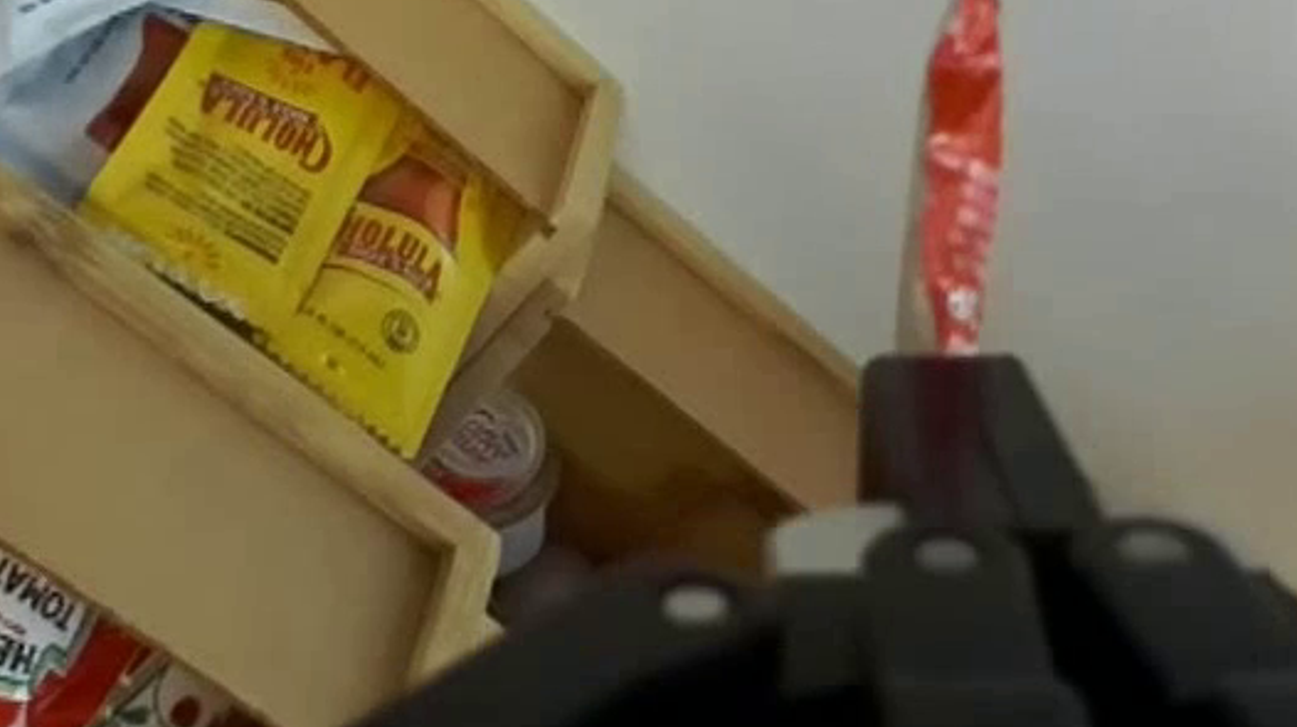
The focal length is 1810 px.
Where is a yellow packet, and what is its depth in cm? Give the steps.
Position in the image: (230, 178)
Edges: (144, 107), (343, 216)
Size in pixels = √((343 − 144)² + (216 − 107)²) = 227 px
Physical size ≈ 3.8 cm
Depth = focal length × physical size ÷ size in pixels = 1810 × 3.8 ÷ 227 = 30.3 cm
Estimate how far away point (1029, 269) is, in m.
0.387
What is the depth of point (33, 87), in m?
0.296
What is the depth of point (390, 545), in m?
0.265
